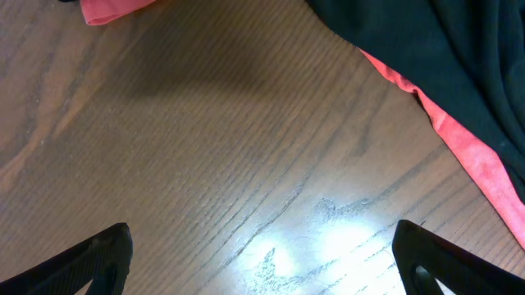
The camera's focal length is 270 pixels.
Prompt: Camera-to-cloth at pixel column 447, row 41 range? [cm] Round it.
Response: 18 cm

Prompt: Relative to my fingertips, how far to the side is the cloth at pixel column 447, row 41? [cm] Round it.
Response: Right 13 cm

